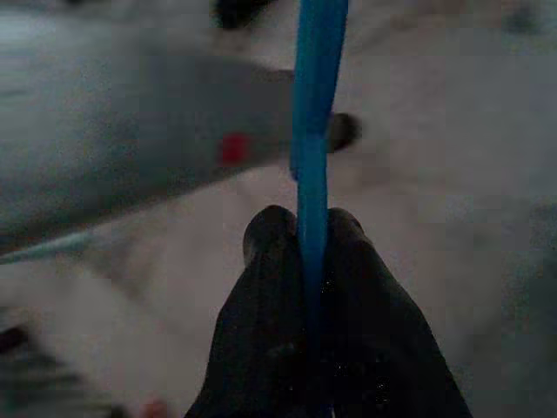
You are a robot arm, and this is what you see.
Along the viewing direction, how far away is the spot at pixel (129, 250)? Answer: 834 mm
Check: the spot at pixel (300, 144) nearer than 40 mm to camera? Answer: no
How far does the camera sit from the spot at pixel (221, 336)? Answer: 62 mm
